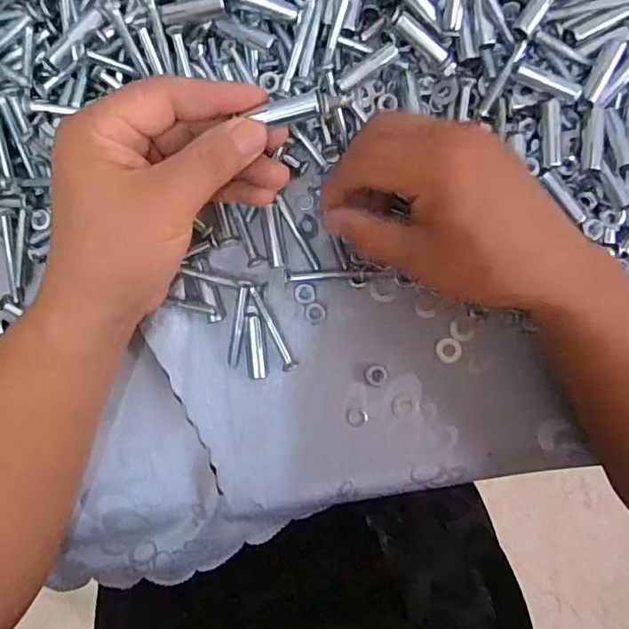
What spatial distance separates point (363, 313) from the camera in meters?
0.346

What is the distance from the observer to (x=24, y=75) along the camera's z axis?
1.006 feet

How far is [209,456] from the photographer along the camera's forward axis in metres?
0.337

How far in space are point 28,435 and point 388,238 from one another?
0.658ft

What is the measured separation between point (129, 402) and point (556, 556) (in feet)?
3.642

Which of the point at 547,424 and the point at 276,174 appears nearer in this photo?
the point at 276,174

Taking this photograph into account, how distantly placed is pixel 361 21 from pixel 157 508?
1.062 feet

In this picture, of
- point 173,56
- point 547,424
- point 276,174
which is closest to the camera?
point 276,174

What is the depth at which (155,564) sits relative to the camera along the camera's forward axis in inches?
13.99

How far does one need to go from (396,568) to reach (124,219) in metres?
0.391

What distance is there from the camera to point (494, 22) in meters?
0.320

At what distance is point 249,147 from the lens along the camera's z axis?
25.7 cm

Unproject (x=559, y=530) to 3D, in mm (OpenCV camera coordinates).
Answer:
(507, 448, 1133)

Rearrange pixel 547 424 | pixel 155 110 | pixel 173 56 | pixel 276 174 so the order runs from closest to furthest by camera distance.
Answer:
pixel 155 110, pixel 276 174, pixel 173 56, pixel 547 424

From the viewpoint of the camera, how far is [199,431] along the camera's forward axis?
1.102 ft

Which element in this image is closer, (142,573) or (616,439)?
(616,439)

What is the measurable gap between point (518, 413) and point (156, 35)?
1.045 feet

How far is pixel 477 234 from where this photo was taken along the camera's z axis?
25.4cm

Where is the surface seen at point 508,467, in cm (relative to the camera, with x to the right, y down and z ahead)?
(12.6, 10.0, 35.5)

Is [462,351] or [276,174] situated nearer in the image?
[276,174]

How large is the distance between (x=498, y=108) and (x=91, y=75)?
243 millimetres

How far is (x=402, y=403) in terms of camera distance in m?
0.349

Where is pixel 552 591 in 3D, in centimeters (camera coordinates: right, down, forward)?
(49.5, 57.7, 114.0)
